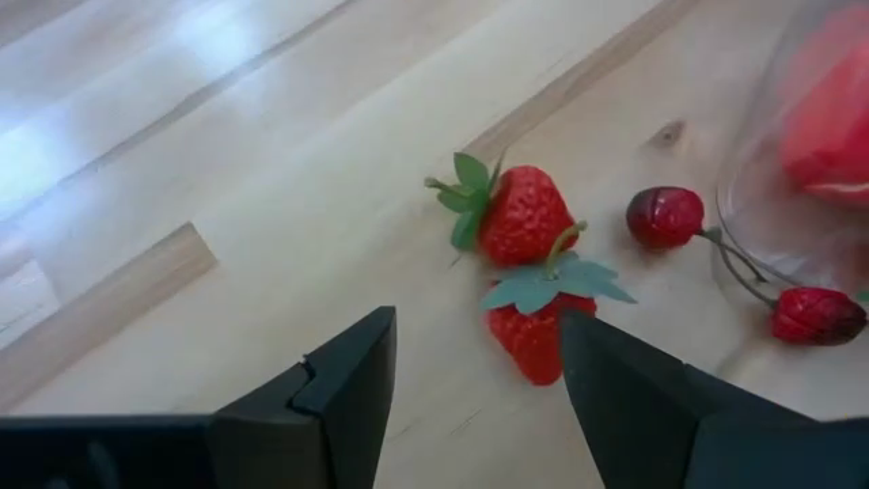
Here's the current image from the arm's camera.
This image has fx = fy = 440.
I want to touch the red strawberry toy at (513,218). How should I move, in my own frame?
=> 0.5 inches right / 0.7 inches up / 1.3 inches forward.
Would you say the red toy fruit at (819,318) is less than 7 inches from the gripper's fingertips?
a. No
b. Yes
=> b. Yes
